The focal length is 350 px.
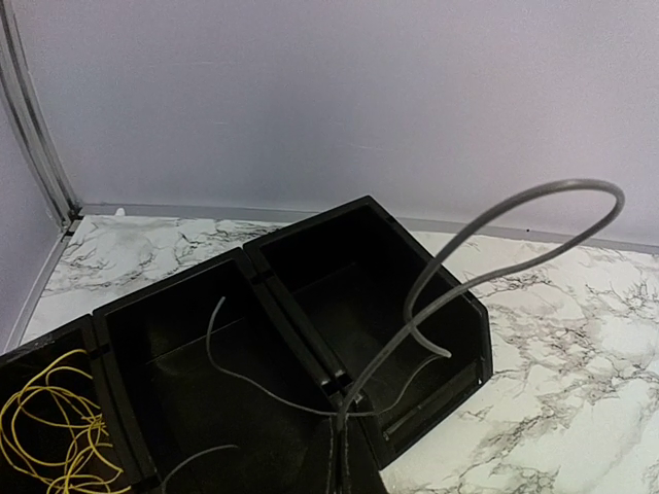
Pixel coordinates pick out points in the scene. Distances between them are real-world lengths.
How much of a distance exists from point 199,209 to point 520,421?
41.2cm

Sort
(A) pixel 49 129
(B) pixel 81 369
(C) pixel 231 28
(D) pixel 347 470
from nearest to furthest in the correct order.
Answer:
(D) pixel 347 470 → (B) pixel 81 369 → (C) pixel 231 28 → (A) pixel 49 129

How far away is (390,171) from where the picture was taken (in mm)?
372

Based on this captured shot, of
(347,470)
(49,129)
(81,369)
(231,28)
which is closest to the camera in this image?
(347,470)

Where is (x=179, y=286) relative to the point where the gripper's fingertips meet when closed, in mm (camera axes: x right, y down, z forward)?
(-109, -31, 131)

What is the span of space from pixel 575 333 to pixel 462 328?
0.603 ft

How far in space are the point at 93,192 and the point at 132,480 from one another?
0.387m

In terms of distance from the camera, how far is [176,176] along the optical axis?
372 millimetres

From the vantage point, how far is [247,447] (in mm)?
223

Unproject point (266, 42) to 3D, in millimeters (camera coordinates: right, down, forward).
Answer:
(-62, -188, 266)

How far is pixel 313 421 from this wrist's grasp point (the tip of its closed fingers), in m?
0.163

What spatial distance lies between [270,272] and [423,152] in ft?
0.720

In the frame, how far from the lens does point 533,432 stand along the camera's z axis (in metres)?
0.243

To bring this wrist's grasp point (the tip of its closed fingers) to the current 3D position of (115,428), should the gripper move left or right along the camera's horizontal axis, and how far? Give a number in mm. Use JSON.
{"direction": "left", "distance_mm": 124}

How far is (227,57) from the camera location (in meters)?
0.273

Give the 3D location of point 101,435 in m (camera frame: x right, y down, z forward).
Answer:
(-0.181, 0.140, 0.201)

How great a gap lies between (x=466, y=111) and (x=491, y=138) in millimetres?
46

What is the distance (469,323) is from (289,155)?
0.244 m

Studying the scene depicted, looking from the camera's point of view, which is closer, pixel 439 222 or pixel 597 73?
pixel 597 73

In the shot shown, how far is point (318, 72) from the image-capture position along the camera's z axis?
0.289 metres

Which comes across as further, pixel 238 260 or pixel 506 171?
pixel 506 171

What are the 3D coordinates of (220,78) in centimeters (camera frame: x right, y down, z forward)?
(-10.9, -16.6, 28.9)

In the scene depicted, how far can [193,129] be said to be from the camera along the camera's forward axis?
328 mm

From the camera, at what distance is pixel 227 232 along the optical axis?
1.191 feet

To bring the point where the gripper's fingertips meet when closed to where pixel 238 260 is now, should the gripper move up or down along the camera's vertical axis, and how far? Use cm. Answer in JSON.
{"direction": "up", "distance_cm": 4.8}

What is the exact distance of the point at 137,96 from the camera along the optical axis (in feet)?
0.961

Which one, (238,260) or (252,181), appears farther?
(252,181)
